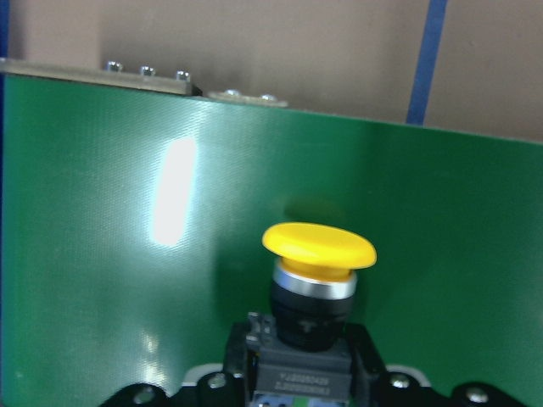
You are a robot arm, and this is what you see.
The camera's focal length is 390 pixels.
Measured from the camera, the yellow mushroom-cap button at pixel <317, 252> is 13 centimeters away.
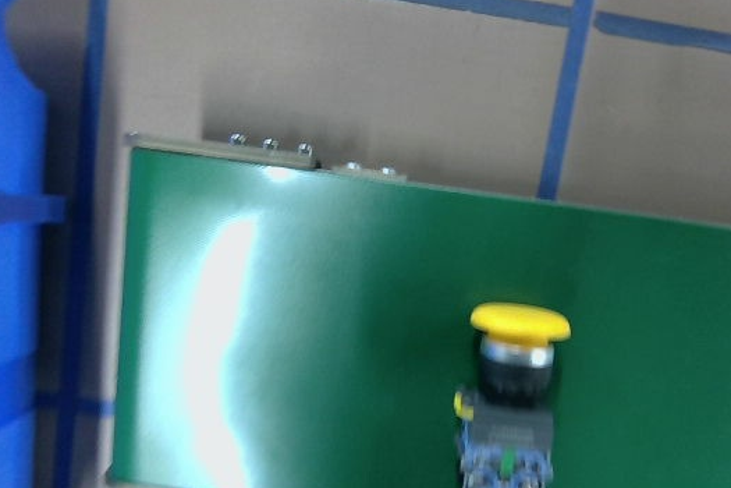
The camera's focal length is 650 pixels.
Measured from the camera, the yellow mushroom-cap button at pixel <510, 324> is 27 centimeters away.
